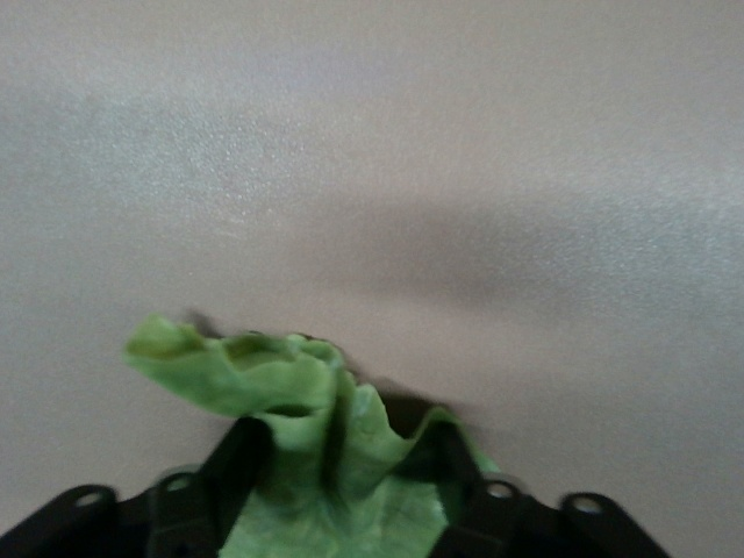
Tell me the sideways offset of the wrinkled green lettuce leaf at (308, 448) relative to the end effector.
Answer:
Left by 1 centimeter
